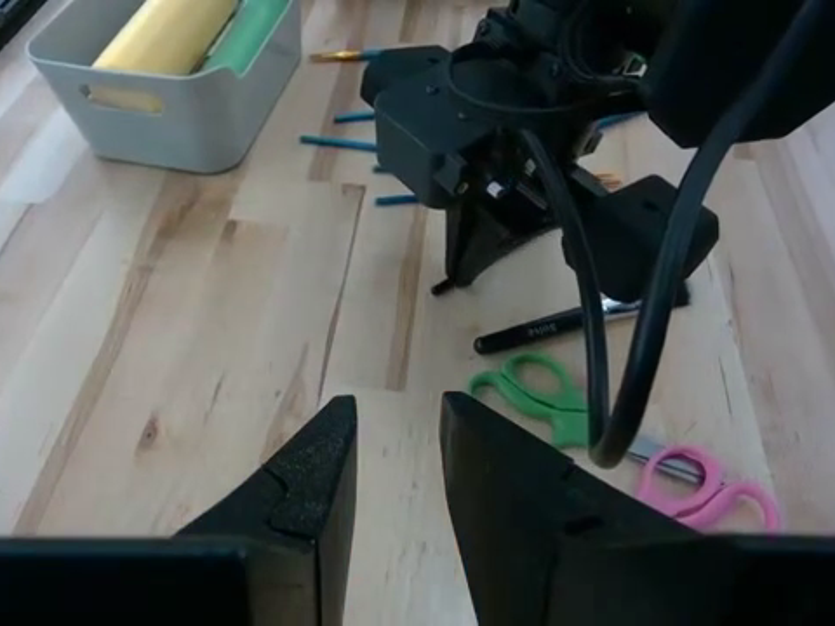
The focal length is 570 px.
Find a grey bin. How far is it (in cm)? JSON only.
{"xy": [193, 138], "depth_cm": 37.4}
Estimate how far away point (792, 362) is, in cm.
30.0
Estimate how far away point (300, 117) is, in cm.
43.8
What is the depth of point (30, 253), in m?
0.368
